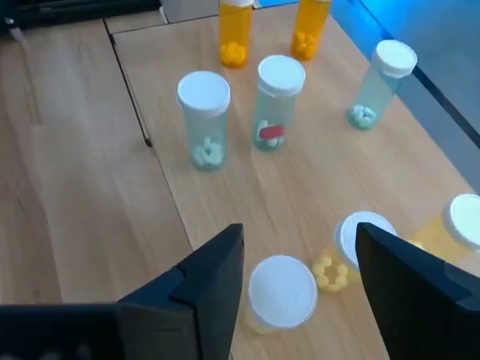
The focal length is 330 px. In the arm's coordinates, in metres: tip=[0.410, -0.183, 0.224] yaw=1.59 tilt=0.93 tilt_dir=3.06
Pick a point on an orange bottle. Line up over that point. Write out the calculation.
Orange bottle: pixel (313, 16)
Where the gripper would land: (294, 256)
Gap right in the image ≈ 0.024 m
Gap up in the image ≈ 0.194 m
Image right, in the arm's axes = (cos(yaw), sin(yaw)) = (cos(1.59), sin(1.59)) = (-0.019, 1.000)
Image up, in the arm's axes = (-sin(yaw), cos(yaw)) = (-1.000, -0.019)
Move = gap right * image right + gap up * image up = 0.024 * (-0.019, 1.000) + 0.194 * (-1.000, -0.019) = (-0.194, 0.020) m
Goal = tip + move = (0.410, -0.183) + (-0.194, 0.020) = (0.216, -0.163) m
Length of the move = sqrt((-0.194)^2 + 0.020^2) = 0.195 m
Lined up before moving (within 0.02 m)? 0.195 >= 0.02, so no
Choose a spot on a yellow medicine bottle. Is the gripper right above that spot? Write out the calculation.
Yellow medicine bottle: pixel (331, 266)
Where the gripper would land: (294, 256)
Gap right in the image ≈ 0.033 m
Gap up in the image ≈ 0.015 m, after correcting for the viewing angle (in raw pixels, the point is below the landing spot)
Image right, in the arm's axes = (cos(yaw), sin(yaw)) = (cos(1.59), sin(1.59)) = (-0.019, 1.000)
Image up, in the arm's axes = (-sin(yaw), cos(yaw)) = (-1.000, -0.019)
Move = gap right * image right + gap up * image up = 0.033 * (-0.019, 1.000) + 0.015 * (-1.000, -0.019) = (-0.016, 0.033) m
Goal = tip + move = (0.410, -0.183) + (-0.016, 0.033) = (0.394, -0.150) m
Length of the move = sqrt((-0.016)^2 + 0.033^2) = 0.037 m
Lined up (within 0.02 m)? 0.037 >= 0.02, so no
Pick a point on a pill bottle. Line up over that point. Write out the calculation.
Pill bottle: pixel (393, 63)
Where the gripper would land: (294, 256)
Gap right in the image ≈ 0.065 m
Gap up in the image ≈ 0.123 m
Image right, in the arm's axes = (cos(yaw), sin(yaw)) = (cos(1.59), sin(1.59)) = (-0.019, 1.000)
Image up, in the arm's axes = (-sin(yaw), cos(yaw)) = (-1.000, -0.019)
Move = gap right * image right + gap up * image up = 0.065 * (-0.019, 1.000) + 0.123 * (-1.000, -0.019) = (-0.124, 0.063) m
Goal = tip + move = (0.410, -0.183) + (-0.124, 0.063) = (0.286, -0.120) m
Length of the move = sqrt((-0.124)^2 + 0.063^2) = 0.139 m
Lined up before moving (within 0.02 m)? 0.139 >= 0.02, so no
